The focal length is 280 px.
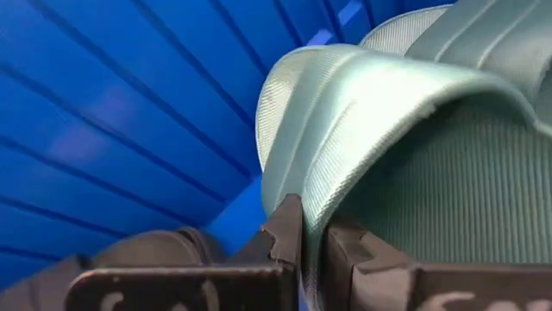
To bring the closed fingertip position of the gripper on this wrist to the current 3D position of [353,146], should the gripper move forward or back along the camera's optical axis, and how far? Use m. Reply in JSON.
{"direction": "back", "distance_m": 0.030}

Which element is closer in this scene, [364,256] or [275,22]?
[364,256]

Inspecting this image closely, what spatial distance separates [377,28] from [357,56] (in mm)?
135

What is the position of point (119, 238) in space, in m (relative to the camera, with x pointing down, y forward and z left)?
(0.056, 0.193, 0.111)

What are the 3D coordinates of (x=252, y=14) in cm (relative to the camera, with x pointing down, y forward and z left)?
(-8.4, 16.2, 1.5)

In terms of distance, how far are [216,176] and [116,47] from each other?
105 millimetres

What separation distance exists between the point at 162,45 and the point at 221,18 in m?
0.04

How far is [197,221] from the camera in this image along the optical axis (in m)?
0.22

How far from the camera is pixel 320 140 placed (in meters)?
0.10

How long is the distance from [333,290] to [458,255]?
7.2cm

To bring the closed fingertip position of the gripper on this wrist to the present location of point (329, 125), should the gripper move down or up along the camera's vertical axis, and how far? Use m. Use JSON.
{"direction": "up", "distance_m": 0.030}

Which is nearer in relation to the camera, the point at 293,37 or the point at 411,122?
the point at 411,122

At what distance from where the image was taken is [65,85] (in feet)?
0.44

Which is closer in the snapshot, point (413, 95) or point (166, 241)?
point (413, 95)

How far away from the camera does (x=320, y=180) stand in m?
0.09

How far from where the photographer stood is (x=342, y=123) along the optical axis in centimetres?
8.7

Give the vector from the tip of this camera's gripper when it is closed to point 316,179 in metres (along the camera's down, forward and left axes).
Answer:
(-0.013, -0.022, -0.002)

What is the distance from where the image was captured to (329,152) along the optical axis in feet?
0.28

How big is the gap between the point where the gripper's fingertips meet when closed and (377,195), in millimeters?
40

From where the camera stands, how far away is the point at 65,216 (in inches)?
6.56

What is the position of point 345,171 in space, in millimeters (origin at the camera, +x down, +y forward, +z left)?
(4, 77, -18)

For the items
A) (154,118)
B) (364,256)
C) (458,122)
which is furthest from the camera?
(154,118)

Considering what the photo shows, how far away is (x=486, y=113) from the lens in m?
0.10

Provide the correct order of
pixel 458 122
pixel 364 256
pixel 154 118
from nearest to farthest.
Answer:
pixel 364 256 < pixel 458 122 < pixel 154 118

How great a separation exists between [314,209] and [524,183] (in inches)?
3.15

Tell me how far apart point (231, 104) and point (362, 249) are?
5.66 inches

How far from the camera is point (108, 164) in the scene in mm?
164
